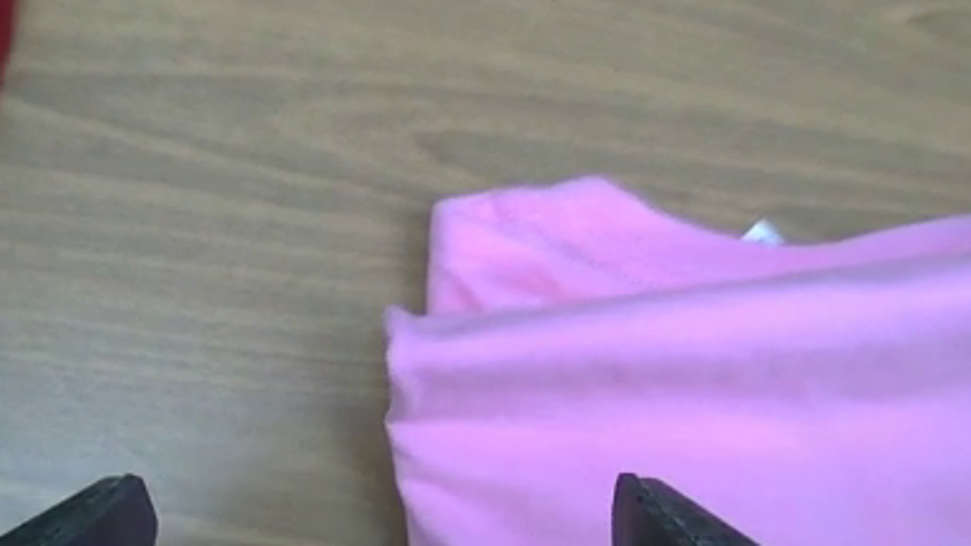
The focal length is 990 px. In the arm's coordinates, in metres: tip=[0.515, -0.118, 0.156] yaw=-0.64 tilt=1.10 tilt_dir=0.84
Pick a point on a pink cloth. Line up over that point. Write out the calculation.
Pink cloth: pixel (942, 411)
Where the gripper would land: (318, 539)
Offset right in the image ≈ 0.169 m
Offset up in the image ≈ 0.034 m
Image right, in the arm's axes = (cos(yaw), sin(yaw)) = (cos(-0.64), sin(-0.64)) = (0.802, -0.597)
Image up, in the arm's axes = (-sin(yaw), cos(yaw)) = (0.597, 0.802)
Move = offset right · image right + offset up · image up = 0.169 · (0.802, -0.597) + 0.034 · (0.597, 0.802) = (0.156, -0.074) m
New position = tip + move = (0.515, -0.118) + (0.156, -0.074) = (0.671, -0.192) m
Distance to move = √(0.156² + (-0.074)²) = 0.173 m
Lined up before moving (within 0.02 m)? 0.173 ≥ 0.02, so no
